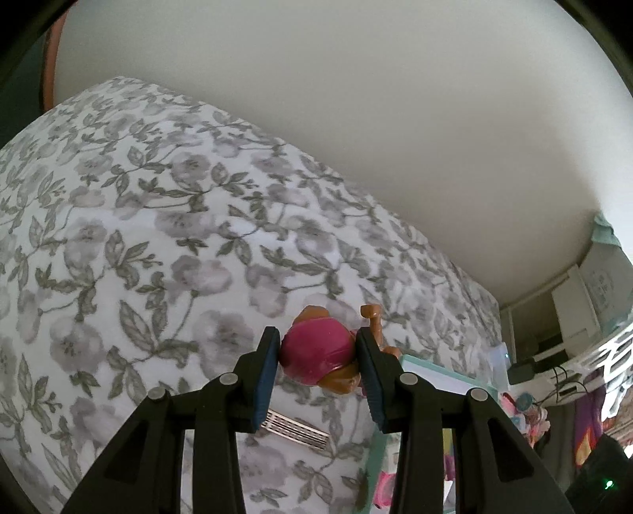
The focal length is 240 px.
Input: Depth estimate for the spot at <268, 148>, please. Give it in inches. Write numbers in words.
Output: Sixteen inches
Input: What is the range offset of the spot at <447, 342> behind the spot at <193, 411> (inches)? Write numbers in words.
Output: Twelve inches
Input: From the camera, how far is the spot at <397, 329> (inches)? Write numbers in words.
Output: Thirteen inches
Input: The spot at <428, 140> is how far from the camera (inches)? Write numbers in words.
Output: Fifteen inches
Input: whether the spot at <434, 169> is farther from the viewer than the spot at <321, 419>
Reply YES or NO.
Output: YES
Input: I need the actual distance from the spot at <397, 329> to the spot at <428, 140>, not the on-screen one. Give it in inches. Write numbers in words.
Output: Fourteen inches
